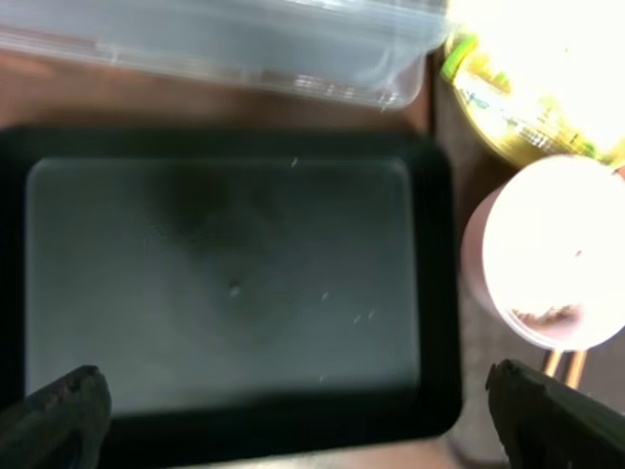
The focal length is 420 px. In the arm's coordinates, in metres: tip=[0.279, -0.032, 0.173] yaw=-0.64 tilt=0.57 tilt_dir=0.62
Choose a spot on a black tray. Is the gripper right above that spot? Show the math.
Black tray: pixel (218, 262)
Where the gripper would land: (238, 311)
Error right in the image ≈ -0.014 m
Error up in the image ≈ 0.031 m
Image right, in the arm's axes = (cos(yaw), sin(yaw)) = (cos(-0.64), sin(-0.64)) = (0.802, -0.597)
Image up, in the arm's axes = (-sin(yaw), cos(yaw)) = (0.597, 0.802)
Move = error right * image right + error up * image up = -0.014 * (0.802, -0.597) + 0.031 * (0.597, 0.802) = (0.007, 0.033) m
New position = tip + move = (0.279, -0.032) + (0.007, 0.033) = (0.286, 0.001) m
Distance to move = sqrt(0.007^2 + 0.033^2) = 0.034 m
Lined up (within 0.02 m)? 0.034 >= 0.02, so no
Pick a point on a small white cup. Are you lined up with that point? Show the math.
Small white cup: pixel (556, 240)
Where the gripper would land: (238, 311)
Error right in the image ≈ 0.220 m
Error up in the image ≈ 0.050 m
Image right, in the arm's axes = (cos(yaw), sin(yaw)) = (cos(-0.64), sin(-0.64)) = (0.802, -0.597)
Image up, in the arm's axes = (-sin(yaw), cos(yaw)) = (0.597, 0.802)
Move = error right * image right + error up * image up = 0.220 * (0.802, -0.597) + 0.050 * (0.597, 0.802) = (0.206, -0.091) m
New position = tip + move = (0.279, -0.032) + (0.206, -0.091) = (0.485, -0.123) m
Distance to move = sqrt(0.206^2 + (-0.091)^2) = 0.225 m
Lined up (within 0.02 m)? 0.225 >= 0.02, so no
